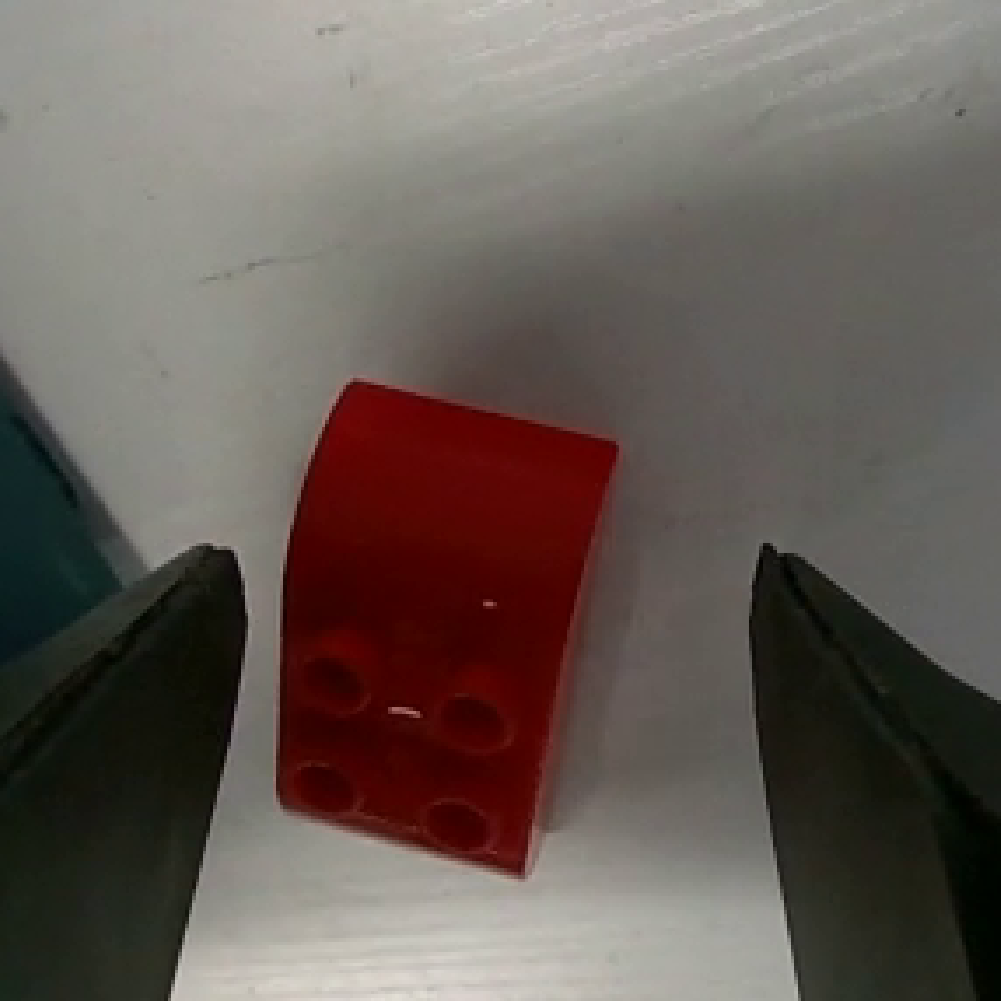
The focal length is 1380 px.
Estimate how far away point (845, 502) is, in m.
0.147
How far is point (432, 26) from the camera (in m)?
0.131
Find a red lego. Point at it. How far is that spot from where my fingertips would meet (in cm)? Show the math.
Where the fingertips would meet: at (495, 586), depth ≈ 14.9 cm
Red lego: at (449, 519), depth ≈ 14.1 cm
Ahead = object depth - fingertip depth = 14.1 - 14.9 = -0.8 cm
Right of the fingertips ≈ -0.4 cm
Down from the fingertips ≈ -0.8 cm
Total distance = √(ahead² + right² + down²) = √((-0.8)² + (-0.4)² + (-0.8)²) = 1.2 cm
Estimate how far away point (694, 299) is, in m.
0.139
